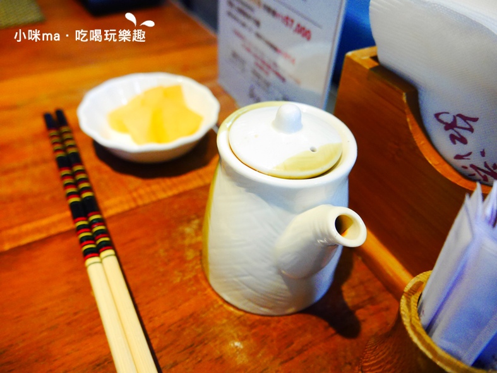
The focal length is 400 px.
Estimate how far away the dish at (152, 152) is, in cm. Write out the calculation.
Edges: (76, 114), (219, 114)
True size ≈ 9.6 cm
Apparent size = 219 - 76 = 143 px
Distance = focal length · true size / apparent size = 400 · 9.6 / 143 = 26.9 cm
